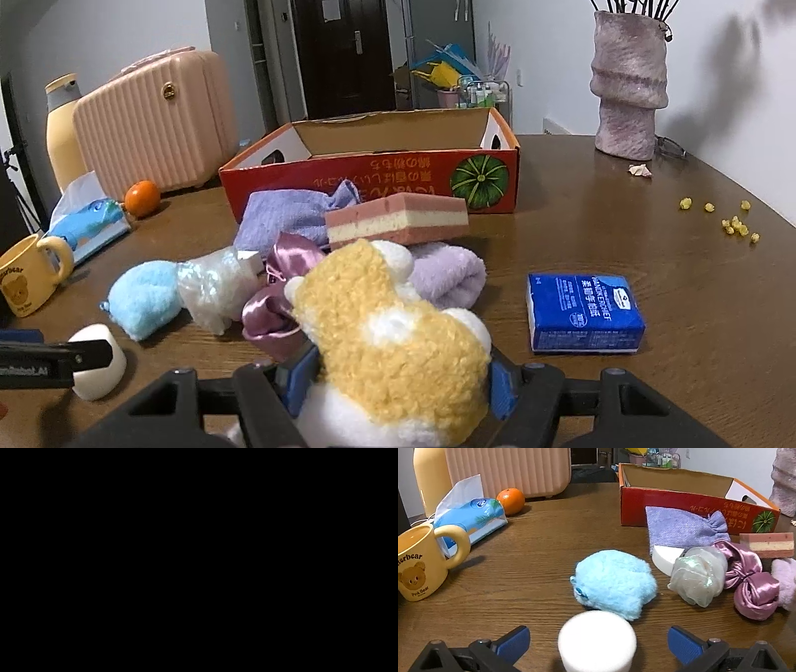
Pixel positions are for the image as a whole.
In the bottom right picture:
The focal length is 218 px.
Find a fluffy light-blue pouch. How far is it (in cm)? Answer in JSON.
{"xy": [615, 584], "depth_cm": 20.3}
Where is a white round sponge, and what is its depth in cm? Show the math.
Position in the image: (597, 648)
Edges: (558, 649), (636, 649)
Apparent size = 636 − 558 = 78 px
Actual size ≈ 5.9 cm
Distance from the camera = focal length × actual size ÷ apparent size = 218 × 5.9 ÷ 78 = 16.5 cm
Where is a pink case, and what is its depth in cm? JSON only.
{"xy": [508, 450], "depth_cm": 39.0}
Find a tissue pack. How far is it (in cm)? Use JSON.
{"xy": [470, 520], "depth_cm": 30.8}
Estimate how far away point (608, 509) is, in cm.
42.9
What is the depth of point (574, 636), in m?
0.161
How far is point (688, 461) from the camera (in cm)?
161.1
